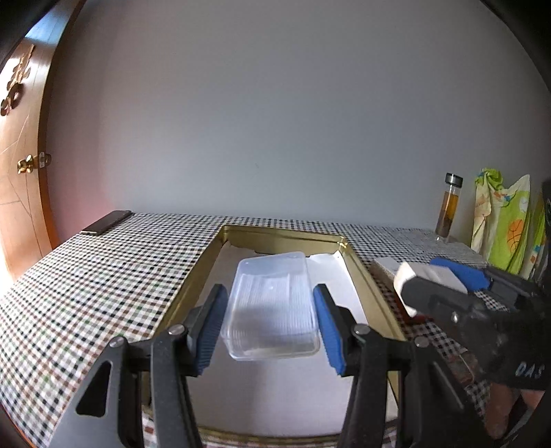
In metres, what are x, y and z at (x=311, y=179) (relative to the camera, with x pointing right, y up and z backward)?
(0.106, 0.140, -0.507)

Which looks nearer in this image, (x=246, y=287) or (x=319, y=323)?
(x=319, y=323)

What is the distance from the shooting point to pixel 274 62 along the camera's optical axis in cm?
38.9

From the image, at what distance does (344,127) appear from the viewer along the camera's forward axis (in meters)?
0.456

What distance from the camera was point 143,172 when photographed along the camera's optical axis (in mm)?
484

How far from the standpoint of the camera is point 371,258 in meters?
0.363

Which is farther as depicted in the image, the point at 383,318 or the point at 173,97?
the point at 173,97

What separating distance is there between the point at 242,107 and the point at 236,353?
1.646 feet

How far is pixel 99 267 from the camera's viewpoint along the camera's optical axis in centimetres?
25.2

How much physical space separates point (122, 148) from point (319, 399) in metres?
0.675

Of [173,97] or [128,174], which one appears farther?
[128,174]

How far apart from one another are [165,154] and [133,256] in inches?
11.92

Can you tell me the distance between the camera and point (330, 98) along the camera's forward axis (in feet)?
1.400

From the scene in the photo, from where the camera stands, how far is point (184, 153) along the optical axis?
0.474m

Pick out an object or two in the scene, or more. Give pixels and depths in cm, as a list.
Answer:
- gold tray (285,237): 32.1 cm
- checked counter (103,275): 23.6 cm

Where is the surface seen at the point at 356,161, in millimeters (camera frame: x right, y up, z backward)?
(226, 190, -489)

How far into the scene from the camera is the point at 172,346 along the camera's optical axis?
0.212 ft

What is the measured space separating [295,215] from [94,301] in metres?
0.476
